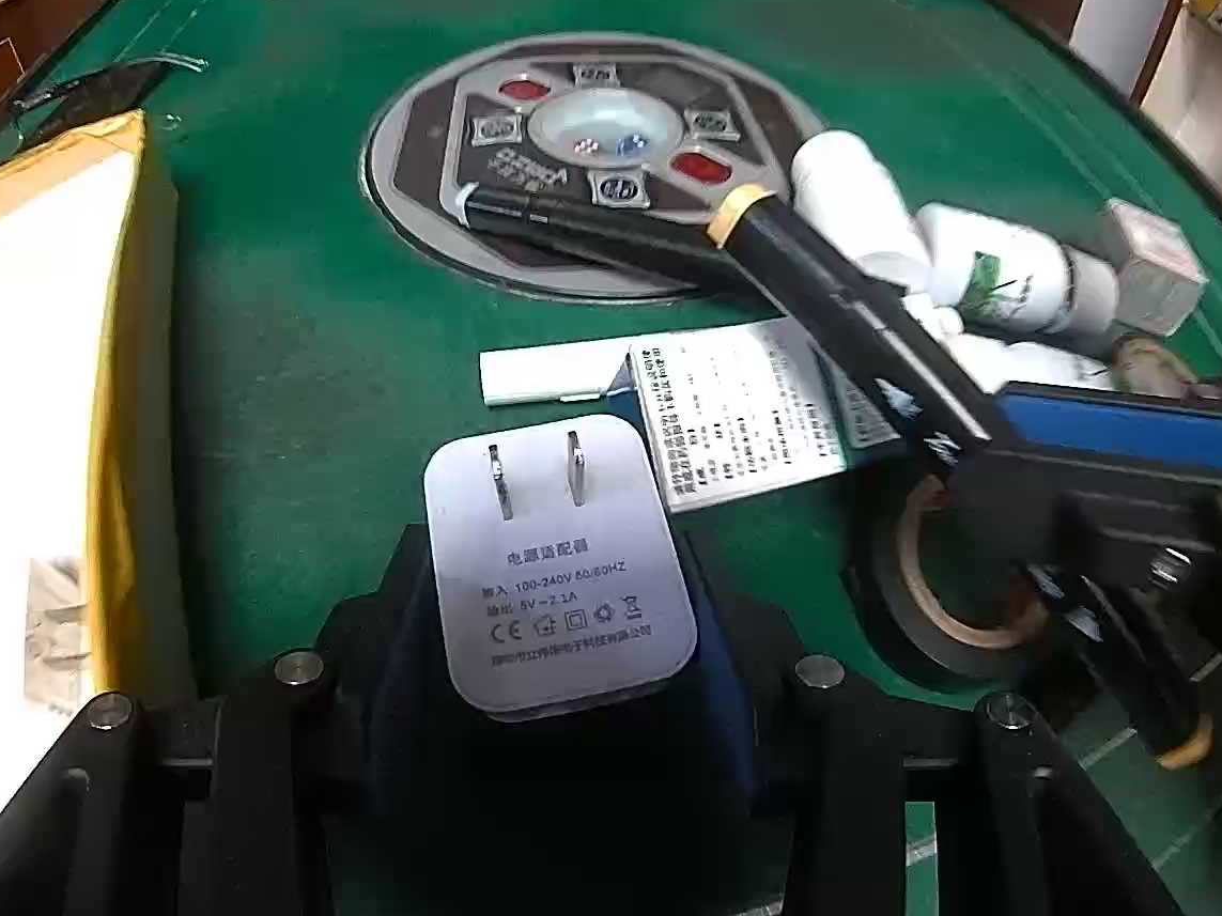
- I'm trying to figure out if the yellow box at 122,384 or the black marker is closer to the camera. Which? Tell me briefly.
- Looks like the black marker.
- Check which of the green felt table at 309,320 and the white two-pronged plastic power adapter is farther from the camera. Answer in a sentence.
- The green felt table is deeper.
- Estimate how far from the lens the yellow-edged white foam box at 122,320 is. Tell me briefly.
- Roughly 13.3 centimeters from the viewpoint.
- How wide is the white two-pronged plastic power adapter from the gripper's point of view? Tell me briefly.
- Something like 4.0 centimeters.
